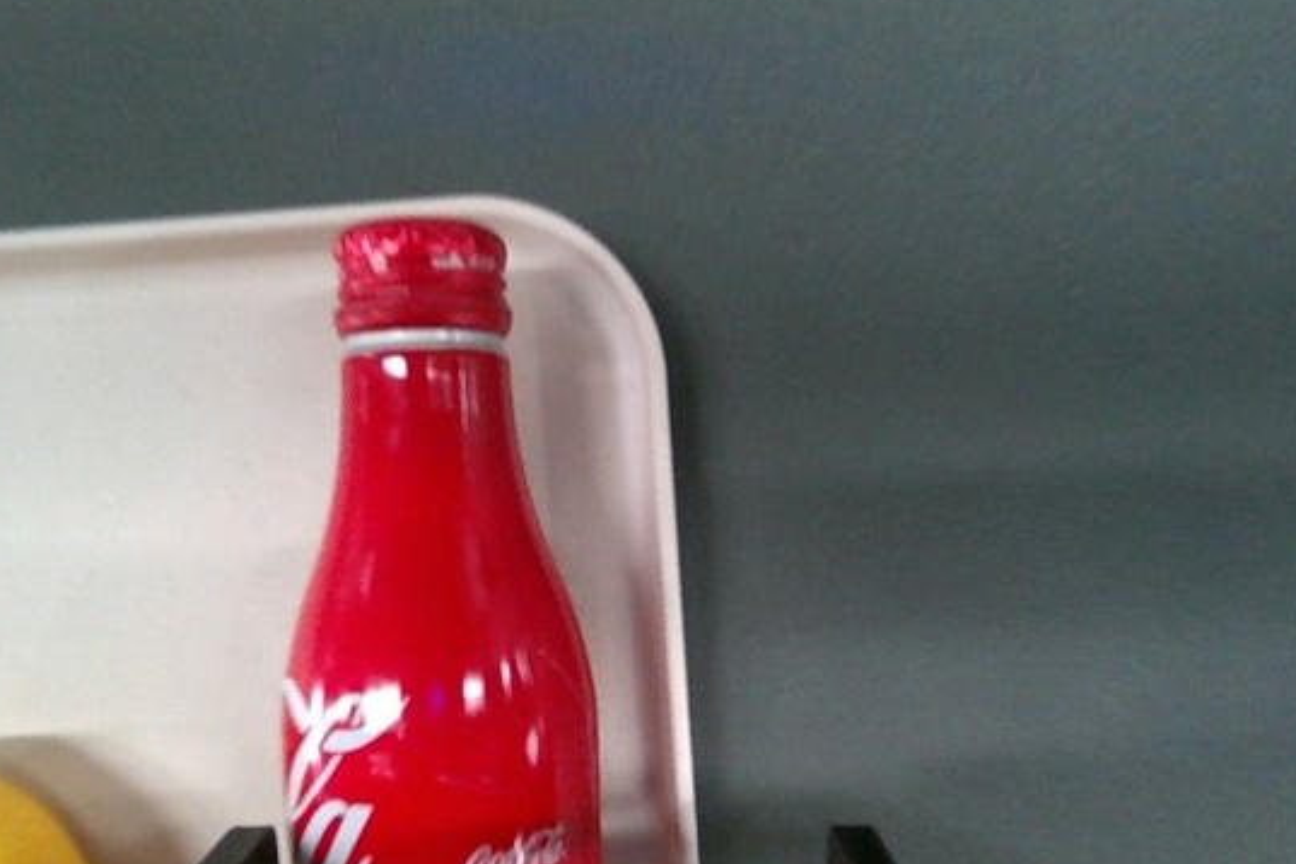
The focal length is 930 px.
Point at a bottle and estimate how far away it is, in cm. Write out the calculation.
Pixel: (442, 807)
Opposite edges: (287, 670), (584, 657)
Apparent size = √((584 - 287)² + (670 - 657)²) = 297 px
Physical size ≈ 4.4 cm
Depth = focal length · physical size / apparent size = 930 · 4.4 / 297 = 13.8 cm
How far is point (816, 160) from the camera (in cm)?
18.5
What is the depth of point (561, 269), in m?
0.184
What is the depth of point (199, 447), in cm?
18.6
